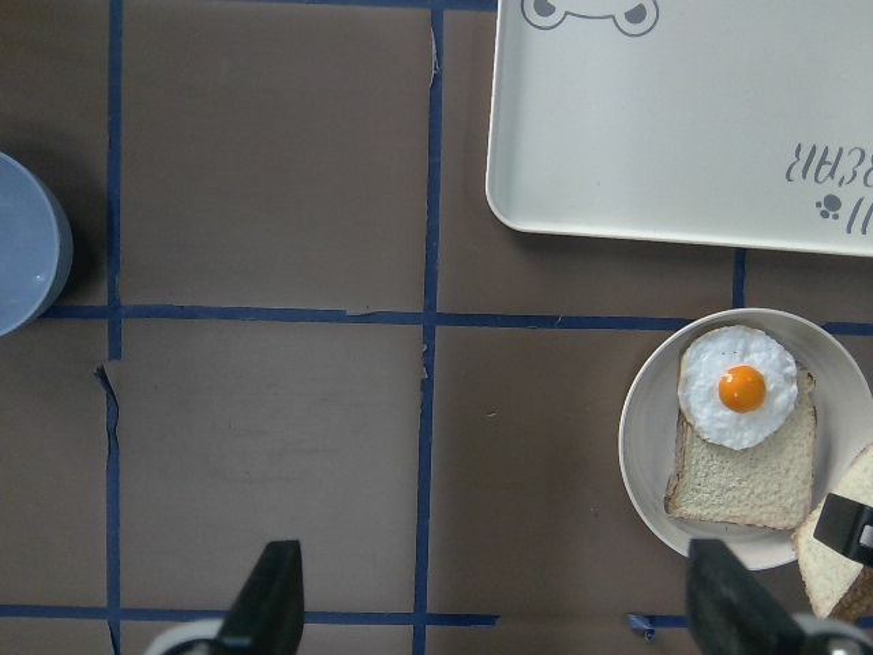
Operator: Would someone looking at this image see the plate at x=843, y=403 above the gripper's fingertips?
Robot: yes
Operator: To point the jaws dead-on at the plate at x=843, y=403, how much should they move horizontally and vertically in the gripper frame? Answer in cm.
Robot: right by 29.0 cm, down by 3.4 cm
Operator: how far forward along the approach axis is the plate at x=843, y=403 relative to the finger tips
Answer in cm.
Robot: ~31.8 cm
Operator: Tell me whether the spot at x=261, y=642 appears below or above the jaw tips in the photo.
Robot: below
